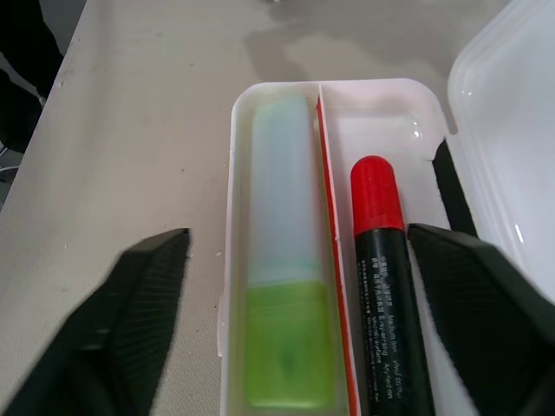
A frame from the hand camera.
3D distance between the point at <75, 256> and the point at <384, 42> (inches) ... 6.9
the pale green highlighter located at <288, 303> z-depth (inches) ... 4.1
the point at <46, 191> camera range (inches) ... 5.7
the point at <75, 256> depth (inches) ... 5.1
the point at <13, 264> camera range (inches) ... 5.1
